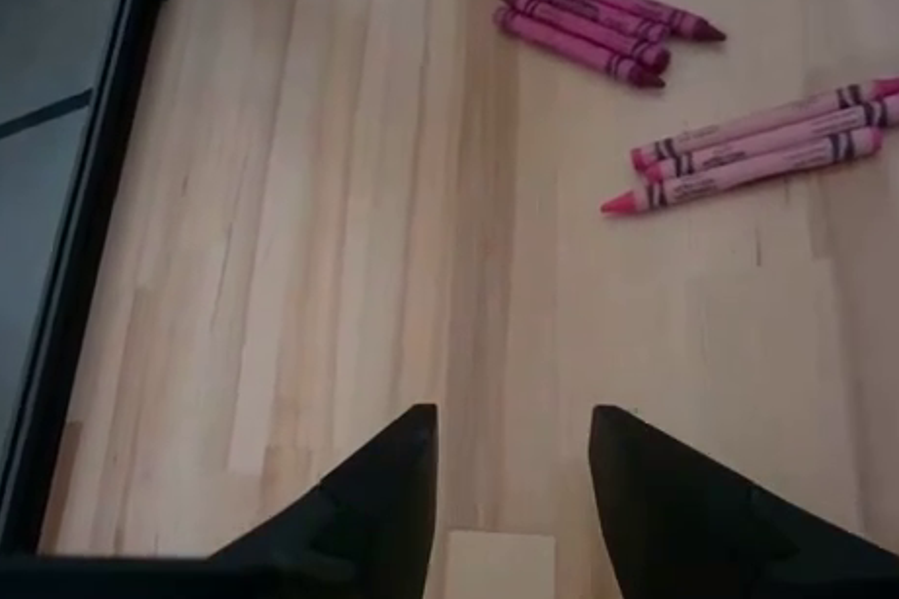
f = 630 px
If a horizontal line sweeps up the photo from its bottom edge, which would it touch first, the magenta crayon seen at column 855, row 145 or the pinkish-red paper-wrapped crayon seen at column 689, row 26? the magenta crayon
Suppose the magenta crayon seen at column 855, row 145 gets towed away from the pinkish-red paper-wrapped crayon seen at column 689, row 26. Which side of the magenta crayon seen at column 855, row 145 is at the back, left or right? left
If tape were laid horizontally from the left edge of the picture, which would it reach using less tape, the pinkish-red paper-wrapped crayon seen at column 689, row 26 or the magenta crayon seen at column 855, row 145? the pinkish-red paper-wrapped crayon
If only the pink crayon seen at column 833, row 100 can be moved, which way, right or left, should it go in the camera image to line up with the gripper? left
